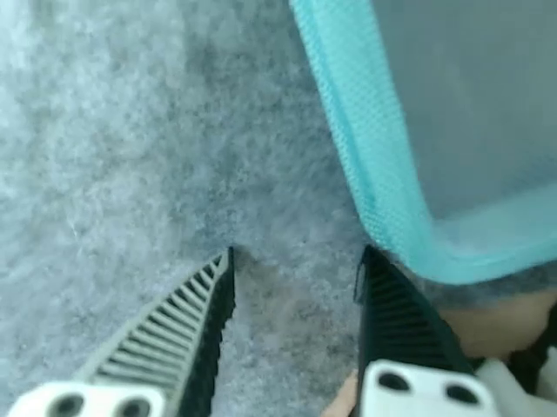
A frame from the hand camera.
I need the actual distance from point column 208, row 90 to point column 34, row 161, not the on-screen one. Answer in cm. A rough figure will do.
6 cm
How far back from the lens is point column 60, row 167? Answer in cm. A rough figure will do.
12 cm
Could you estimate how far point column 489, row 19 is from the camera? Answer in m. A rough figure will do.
0.10 m
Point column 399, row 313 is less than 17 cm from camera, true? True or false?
true
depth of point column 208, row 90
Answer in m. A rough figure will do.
0.11 m
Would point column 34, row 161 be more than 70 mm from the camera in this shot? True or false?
true
